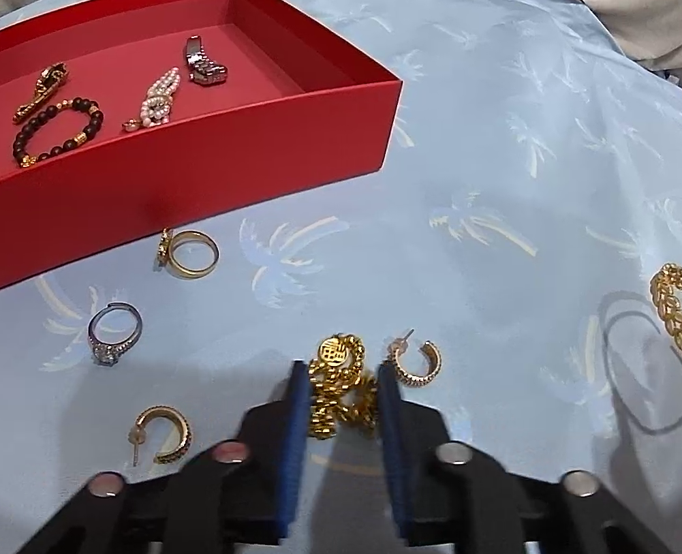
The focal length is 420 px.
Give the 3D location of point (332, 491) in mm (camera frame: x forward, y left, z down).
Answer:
(109, 3, 62)

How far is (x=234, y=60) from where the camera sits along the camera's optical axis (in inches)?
10.43

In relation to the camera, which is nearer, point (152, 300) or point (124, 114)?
point (152, 300)

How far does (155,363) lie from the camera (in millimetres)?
126

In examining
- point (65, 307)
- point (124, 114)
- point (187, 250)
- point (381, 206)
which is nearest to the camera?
point (65, 307)

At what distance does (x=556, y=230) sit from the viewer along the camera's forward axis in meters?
0.194

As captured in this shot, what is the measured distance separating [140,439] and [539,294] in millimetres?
162

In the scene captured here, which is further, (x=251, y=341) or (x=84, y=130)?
(x=84, y=130)

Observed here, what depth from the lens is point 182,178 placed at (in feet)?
0.480

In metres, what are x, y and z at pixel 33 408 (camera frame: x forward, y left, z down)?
(0.107, 0.102, 0.045)

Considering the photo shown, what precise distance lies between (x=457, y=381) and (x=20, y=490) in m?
0.150

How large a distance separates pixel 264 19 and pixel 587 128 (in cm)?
26.4

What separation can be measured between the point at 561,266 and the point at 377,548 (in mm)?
146

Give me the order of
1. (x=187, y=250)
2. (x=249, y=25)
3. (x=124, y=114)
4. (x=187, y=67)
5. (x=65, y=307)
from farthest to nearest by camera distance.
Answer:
1. (x=249, y=25)
2. (x=187, y=67)
3. (x=124, y=114)
4. (x=187, y=250)
5. (x=65, y=307)

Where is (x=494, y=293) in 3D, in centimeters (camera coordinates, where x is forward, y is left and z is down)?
(16.3, -6.3, 0.7)

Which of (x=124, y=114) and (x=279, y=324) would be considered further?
(x=124, y=114)

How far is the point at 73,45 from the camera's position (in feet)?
0.817

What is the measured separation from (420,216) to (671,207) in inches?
8.50

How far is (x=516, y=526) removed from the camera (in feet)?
0.186

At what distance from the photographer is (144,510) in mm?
64

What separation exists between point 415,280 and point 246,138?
0.277 ft

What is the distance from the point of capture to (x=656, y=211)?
0.227 m

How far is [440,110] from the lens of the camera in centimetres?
25.1
